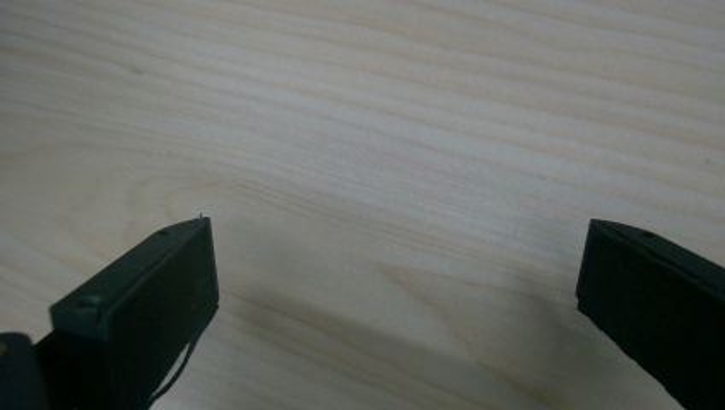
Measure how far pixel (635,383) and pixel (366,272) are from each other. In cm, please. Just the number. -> 7.4
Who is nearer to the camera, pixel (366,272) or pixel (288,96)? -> pixel (366,272)
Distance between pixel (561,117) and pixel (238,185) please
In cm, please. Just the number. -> 10.7
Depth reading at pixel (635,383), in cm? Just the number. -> 9.4
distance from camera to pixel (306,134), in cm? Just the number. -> 12.3
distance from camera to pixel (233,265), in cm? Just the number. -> 10.8
